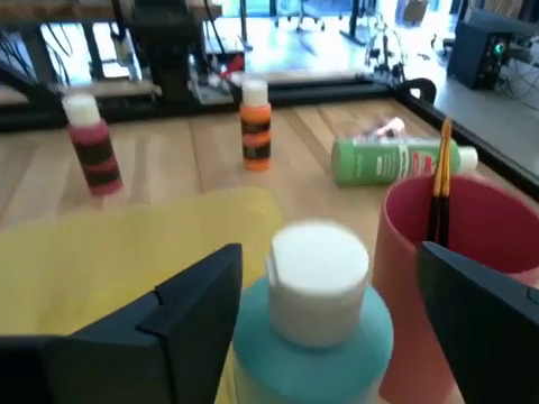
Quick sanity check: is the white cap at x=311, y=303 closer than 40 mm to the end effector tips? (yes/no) Yes
